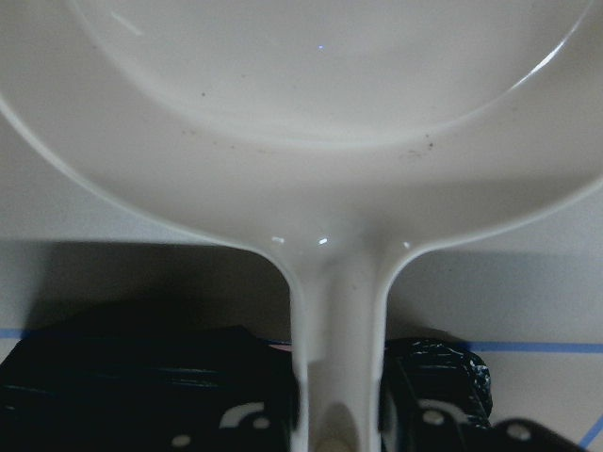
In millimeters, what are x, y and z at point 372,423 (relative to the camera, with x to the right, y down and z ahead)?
(23, 65, 144)

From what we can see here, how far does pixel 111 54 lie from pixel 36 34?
2.7 cm

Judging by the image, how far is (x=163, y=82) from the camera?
171mm

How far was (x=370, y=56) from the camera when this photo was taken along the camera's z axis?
0.549ft

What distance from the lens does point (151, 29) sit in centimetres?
16.3

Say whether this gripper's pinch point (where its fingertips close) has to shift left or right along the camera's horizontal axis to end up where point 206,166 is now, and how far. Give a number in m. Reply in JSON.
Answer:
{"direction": "left", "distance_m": 0.049}

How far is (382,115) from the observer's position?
17.5cm

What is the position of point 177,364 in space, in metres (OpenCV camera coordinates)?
(-0.074, 0.081, 0.258)

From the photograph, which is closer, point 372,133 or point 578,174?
point 578,174

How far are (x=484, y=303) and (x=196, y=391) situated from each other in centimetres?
17.9

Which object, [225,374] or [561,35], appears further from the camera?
[225,374]

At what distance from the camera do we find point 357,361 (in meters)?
0.141

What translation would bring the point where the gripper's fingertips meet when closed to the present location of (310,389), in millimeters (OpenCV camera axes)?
(-10, -5, -19)

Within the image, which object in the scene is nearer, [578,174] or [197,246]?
[578,174]

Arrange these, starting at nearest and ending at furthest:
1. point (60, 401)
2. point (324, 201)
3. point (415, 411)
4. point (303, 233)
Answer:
point (415, 411)
point (303, 233)
point (324, 201)
point (60, 401)

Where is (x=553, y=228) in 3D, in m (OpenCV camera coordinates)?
(0.135, 0.000, 0.235)

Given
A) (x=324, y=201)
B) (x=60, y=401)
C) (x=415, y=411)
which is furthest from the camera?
(x=60, y=401)

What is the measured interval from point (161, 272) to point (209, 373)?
6.5 centimetres

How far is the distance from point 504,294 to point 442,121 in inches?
5.48

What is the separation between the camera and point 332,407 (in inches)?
5.63

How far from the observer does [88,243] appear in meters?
0.243

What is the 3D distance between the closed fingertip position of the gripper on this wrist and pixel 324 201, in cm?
6.7

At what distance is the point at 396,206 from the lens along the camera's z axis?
150 millimetres

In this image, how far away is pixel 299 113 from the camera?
0.586 ft

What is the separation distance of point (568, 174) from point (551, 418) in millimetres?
288

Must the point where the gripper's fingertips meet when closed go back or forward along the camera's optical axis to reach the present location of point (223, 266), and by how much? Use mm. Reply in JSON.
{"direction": "forward", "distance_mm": 92}

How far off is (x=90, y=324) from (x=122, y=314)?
2.3 centimetres
